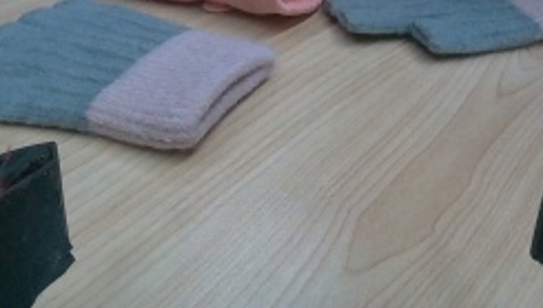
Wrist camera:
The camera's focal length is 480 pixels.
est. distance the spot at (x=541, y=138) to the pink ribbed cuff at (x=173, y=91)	156 mm.
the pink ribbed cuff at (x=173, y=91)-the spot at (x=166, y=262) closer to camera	The spot at (x=166, y=262).
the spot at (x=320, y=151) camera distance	197 mm.
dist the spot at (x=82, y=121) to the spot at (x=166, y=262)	83 mm.
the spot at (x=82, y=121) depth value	202 mm.
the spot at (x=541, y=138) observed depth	205 mm.
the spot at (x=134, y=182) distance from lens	182 mm.
